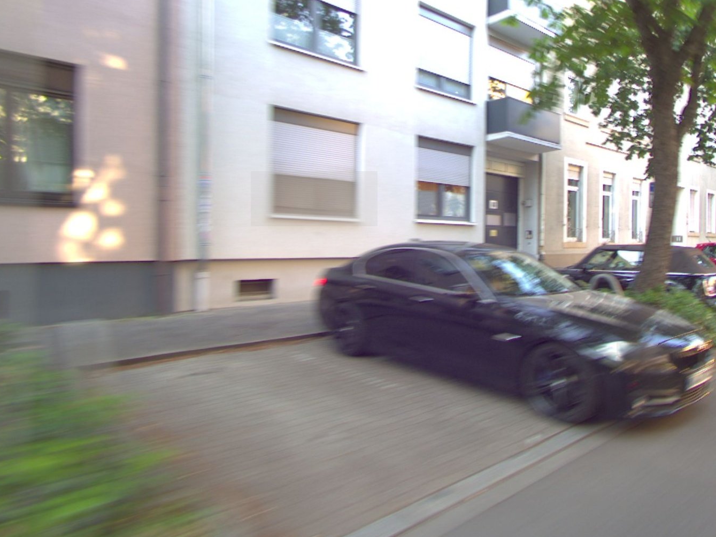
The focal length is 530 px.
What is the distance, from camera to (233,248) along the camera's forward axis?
30.8 feet

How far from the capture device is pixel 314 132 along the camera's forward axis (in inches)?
408

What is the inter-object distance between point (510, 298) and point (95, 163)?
628cm

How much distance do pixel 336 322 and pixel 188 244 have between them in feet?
11.1

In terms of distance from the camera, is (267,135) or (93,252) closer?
(93,252)

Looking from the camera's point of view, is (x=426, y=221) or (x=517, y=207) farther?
(x=517, y=207)

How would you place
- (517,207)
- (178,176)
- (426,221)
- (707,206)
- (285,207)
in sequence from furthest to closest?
(707,206)
(517,207)
(426,221)
(285,207)
(178,176)

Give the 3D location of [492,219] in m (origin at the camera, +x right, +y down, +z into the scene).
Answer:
(3.89, -1.35, 14.95)

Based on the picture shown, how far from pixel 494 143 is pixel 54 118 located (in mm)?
10015

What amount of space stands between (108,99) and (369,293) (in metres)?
4.91

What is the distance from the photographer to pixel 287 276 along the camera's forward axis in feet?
33.6

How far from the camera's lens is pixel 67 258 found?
25.8 feet

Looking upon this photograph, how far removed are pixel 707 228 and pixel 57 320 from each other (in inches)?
1057

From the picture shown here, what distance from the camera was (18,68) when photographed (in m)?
2.31

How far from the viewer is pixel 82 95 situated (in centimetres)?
782

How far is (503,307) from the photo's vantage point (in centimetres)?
483

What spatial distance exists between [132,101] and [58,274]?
2.65 meters

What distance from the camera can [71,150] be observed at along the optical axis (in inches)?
312

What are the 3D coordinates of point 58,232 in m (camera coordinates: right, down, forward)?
(-4.13, -0.50, 7.77)

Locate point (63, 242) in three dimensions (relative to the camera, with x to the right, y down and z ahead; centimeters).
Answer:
(-408, -36, 781)

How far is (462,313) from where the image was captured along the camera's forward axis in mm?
5257

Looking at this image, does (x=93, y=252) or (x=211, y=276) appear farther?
(x=211, y=276)

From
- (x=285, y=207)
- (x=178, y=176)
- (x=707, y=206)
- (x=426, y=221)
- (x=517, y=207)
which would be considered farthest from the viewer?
(x=707, y=206)
